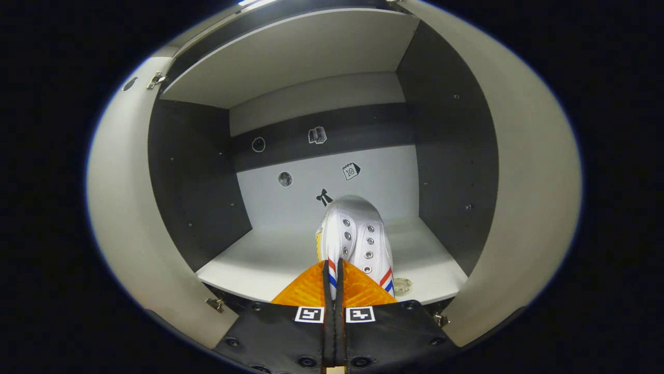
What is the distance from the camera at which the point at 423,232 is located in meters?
0.312

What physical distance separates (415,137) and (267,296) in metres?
0.444

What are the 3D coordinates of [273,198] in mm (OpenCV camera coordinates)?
(-159, 23, 418)

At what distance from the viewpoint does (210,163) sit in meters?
0.319

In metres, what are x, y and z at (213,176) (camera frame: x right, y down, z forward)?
(-0.294, -0.039, 0.327)

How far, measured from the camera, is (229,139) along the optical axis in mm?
386

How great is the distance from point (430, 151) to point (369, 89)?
21.2cm

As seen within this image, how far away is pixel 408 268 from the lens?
0.216 m

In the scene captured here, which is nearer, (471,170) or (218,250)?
(471,170)

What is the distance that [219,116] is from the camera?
1.100 feet

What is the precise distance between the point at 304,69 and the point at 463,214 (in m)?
0.421

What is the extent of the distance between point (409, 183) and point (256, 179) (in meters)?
0.390

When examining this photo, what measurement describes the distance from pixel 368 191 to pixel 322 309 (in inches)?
13.23

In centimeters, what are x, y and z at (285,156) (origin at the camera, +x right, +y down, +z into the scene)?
(-11.8, -9.4, 38.2)

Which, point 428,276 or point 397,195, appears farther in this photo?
point 397,195

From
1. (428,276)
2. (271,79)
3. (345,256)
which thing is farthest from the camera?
(271,79)

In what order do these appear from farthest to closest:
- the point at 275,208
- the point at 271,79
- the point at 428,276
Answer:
the point at 275,208
the point at 271,79
the point at 428,276

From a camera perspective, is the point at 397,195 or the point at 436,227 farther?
the point at 397,195

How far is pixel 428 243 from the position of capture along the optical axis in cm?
26.7

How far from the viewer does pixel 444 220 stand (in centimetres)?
24.2

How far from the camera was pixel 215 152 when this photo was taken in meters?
0.333

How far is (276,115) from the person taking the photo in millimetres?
354

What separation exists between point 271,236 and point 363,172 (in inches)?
11.81
